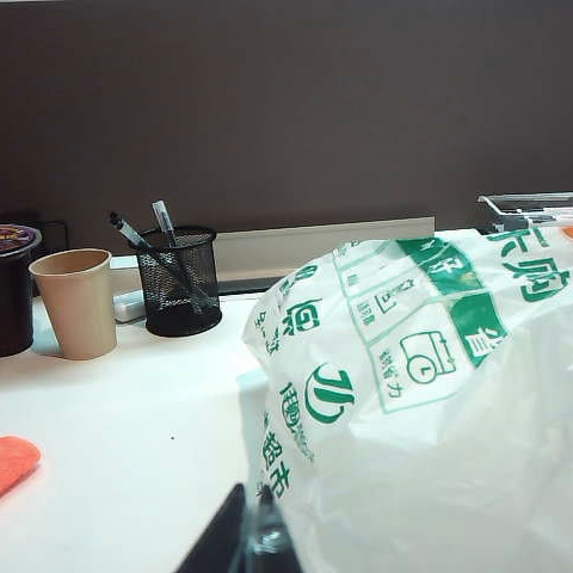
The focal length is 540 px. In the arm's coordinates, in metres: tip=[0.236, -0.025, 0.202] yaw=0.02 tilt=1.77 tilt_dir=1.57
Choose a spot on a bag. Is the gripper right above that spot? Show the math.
Bag: pixel (473, 395)
Where the gripper would land: below the picture
Gap right in the picture ≈ 0.068 m
Gap up in the picture ≈ 0.100 m
Picture right, in the arm's axes = (cos(yaw), sin(yaw)) = (cos(0.02), sin(0.02)) = (1.000, 0.020)
Picture up, in the arm's axes = (-sin(yaw), cos(yaw)) = (-0.020, 1.000)
Move = gap right × picture right + gap up × picture up = 0.068 × (1.000, 0.020) + 0.100 × (-0.020, 1.000) = (0.066, 0.101) m
New position = tip + move = (0.236, -0.025) + (0.066, 0.101) = (0.302, 0.076) m
Length of the move = √(0.066² + 0.101²) = 0.121 m
Lined up (within 0.02 m)? 0.121 ≥ 0.02, so no
